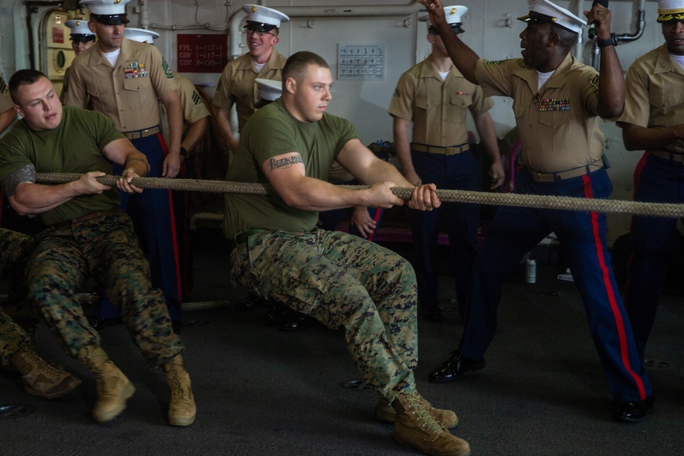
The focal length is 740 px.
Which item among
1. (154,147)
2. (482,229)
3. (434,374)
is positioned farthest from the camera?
(482,229)

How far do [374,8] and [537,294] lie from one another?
2602mm

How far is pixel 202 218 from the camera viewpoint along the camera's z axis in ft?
20.3

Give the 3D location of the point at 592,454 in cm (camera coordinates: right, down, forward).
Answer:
(92, 83, 269)

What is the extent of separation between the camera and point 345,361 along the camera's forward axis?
3702 mm

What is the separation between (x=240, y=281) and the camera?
9.78 ft

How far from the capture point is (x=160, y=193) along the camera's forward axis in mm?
4135

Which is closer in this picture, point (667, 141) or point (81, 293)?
point (667, 141)

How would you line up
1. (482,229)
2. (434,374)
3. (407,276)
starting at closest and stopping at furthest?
(407,276) → (434,374) → (482,229)

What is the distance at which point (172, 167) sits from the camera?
4.18 m

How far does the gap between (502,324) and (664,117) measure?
5.16 feet

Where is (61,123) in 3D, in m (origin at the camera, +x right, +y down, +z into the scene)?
(-1.32, -0.49, 3.48)

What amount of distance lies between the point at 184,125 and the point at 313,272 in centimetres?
315

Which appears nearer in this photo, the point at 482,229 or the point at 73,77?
the point at 73,77

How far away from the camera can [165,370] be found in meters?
3.05

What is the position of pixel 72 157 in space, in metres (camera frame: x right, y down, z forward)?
(-1.27, -0.33, 3.47)

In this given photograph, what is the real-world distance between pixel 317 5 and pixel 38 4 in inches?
101

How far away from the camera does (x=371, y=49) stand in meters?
6.00

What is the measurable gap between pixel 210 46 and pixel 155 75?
2.05 metres

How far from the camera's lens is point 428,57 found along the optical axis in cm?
450

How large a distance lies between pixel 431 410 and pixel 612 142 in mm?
3582

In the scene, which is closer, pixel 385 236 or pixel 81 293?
pixel 81 293

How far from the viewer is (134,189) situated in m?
3.26
